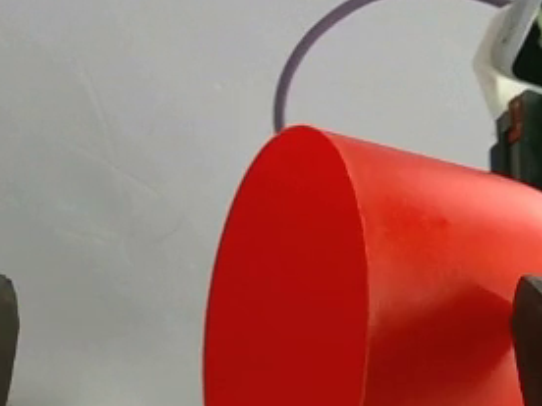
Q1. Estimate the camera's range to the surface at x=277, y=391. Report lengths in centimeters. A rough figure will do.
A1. 17 cm.

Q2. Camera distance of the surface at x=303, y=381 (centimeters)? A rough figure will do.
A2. 16 cm.

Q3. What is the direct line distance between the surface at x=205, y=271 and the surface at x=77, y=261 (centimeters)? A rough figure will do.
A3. 13 cm.

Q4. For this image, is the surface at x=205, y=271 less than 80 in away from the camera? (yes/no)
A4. Yes.

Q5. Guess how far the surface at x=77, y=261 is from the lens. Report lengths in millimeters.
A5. 845 mm.

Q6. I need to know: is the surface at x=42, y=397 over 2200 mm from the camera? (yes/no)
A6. No.

